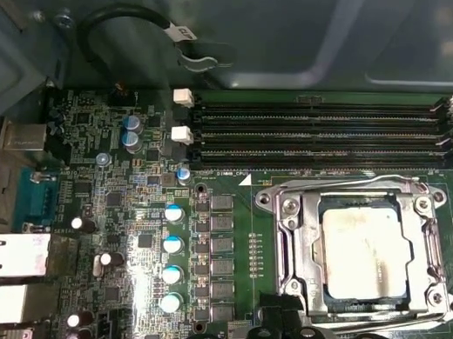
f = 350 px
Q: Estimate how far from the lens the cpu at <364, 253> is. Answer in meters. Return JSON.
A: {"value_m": 0.169}
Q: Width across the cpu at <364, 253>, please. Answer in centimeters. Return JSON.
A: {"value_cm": 4.6}
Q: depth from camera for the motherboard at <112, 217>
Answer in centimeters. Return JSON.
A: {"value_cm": 17.2}
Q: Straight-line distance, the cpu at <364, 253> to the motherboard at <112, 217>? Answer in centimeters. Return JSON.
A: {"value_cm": 12.6}
